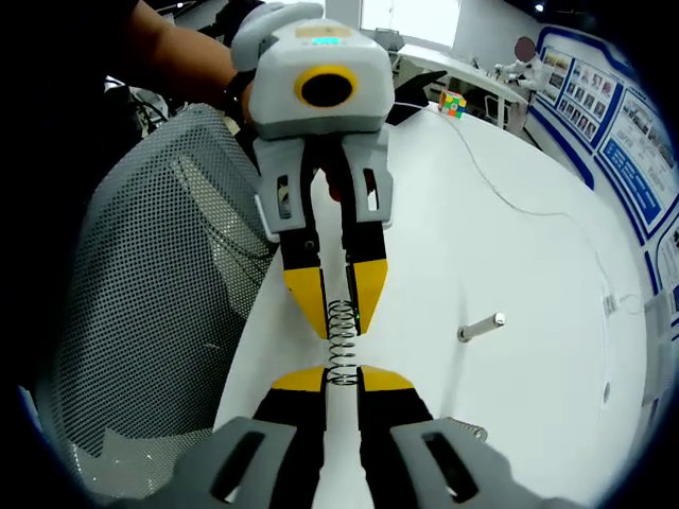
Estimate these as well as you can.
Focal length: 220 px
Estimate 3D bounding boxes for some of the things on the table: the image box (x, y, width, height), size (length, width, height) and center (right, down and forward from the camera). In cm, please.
1. silver metal cylinder: [457, 312, 48, 31], [1.5, 1.1, 5.8], [11.8, 6.3, 15.8] cm

